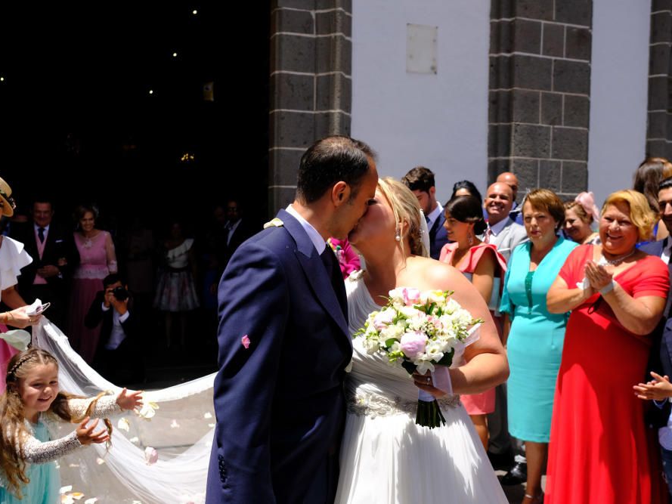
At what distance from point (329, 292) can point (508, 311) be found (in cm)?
291

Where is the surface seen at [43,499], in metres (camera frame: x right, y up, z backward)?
(-1.35, -1.14, -3.46)

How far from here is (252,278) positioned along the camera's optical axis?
6.68ft

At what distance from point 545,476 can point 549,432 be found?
2.88 feet

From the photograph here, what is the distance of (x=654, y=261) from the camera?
389 cm

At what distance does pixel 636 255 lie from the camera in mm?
4007

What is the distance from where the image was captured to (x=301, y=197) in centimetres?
224

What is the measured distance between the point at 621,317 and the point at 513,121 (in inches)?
187

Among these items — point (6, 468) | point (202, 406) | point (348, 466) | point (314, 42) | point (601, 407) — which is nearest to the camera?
point (348, 466)

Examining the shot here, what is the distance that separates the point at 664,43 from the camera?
8.77 metres

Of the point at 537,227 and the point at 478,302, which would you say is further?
the point at 537,227

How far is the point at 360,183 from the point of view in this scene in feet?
7.29

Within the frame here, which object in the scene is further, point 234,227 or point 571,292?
point 234,227

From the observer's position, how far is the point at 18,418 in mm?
3264

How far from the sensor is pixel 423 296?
244 centimetres

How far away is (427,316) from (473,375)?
0.98ft

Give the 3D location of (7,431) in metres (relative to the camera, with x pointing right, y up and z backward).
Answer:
(-1.40, -0.77, -3.21)

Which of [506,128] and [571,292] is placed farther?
[506,128]

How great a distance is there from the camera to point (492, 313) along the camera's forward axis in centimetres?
517

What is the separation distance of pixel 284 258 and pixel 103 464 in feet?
8.37

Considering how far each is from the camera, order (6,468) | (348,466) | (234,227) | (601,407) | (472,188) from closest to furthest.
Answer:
(348,466)
(6,468)
(601,407)
(472,188)
(234,227)

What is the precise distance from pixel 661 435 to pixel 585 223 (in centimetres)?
265

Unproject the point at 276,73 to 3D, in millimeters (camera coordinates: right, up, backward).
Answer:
(-589, 1760, -7407)
